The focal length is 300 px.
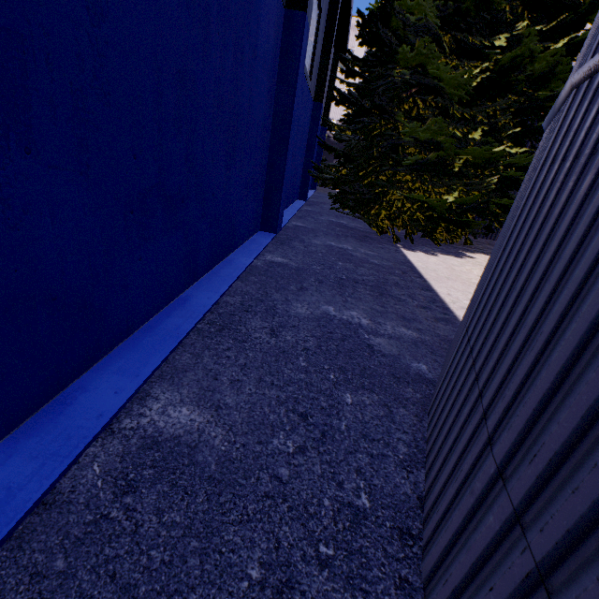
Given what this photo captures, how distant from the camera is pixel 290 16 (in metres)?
6.76

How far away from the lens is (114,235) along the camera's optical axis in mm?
2656

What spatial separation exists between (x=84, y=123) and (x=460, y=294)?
689 cm

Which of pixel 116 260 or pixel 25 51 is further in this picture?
pixel 116 260

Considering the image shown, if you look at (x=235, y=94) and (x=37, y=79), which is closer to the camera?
(x=37, y=79)

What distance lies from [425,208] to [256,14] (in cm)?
745

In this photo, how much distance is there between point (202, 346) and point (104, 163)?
1932 millimetres

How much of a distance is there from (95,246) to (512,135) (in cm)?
1577

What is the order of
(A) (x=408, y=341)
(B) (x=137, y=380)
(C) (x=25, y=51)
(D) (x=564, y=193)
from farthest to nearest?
(A) (x=408, y=341), (B) (x=137, y=380), (C) (x=25, y=51), (D) (x=564, y=193)

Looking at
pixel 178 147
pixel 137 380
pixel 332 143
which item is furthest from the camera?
pixel 332 143

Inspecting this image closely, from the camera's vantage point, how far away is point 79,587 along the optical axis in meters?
1.45

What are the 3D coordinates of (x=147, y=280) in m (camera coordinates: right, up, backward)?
(-1.69, 0.21, -3.33)

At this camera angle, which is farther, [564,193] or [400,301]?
[400,301]

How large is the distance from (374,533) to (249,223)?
262 inches

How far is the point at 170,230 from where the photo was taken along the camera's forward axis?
3.62 m

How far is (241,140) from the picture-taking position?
5.54 m

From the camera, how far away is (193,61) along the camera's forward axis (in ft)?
11.1

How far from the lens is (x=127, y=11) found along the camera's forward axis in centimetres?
231

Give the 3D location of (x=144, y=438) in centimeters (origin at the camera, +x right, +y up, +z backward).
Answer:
(-114, -103, -221)

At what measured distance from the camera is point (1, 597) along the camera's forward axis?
1374 millimetres

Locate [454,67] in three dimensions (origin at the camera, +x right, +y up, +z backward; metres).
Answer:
(4.94, 7.38, -9.55)

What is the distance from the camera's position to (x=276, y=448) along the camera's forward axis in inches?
91.4

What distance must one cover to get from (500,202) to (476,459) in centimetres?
1169
